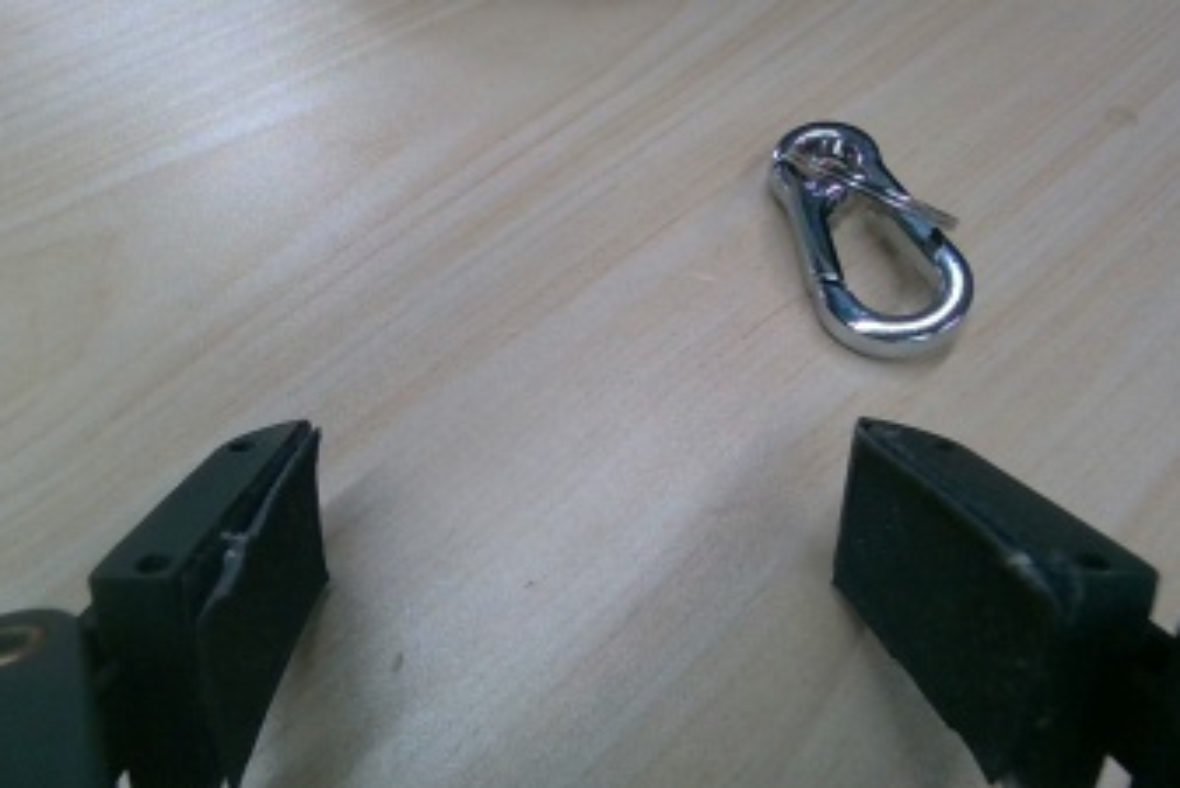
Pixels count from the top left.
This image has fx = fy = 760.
> Width of the small chrome snap hook at (831,169) please. Reply in plain English.
A grasp on the small chrome snap hook at (831,169) requires a jaw opening of about 2.5 cm.
